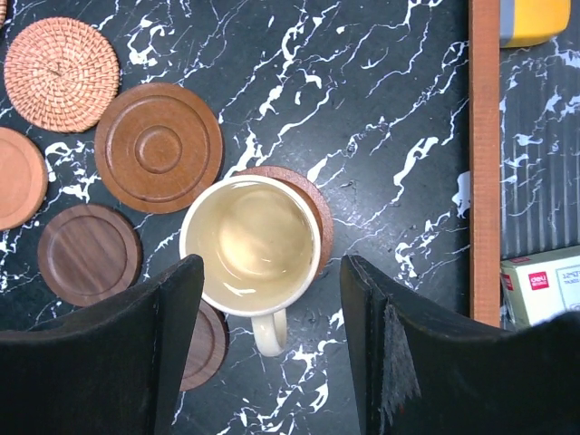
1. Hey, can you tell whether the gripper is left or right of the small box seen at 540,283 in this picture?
Left.
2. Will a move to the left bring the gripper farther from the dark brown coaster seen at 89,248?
No.
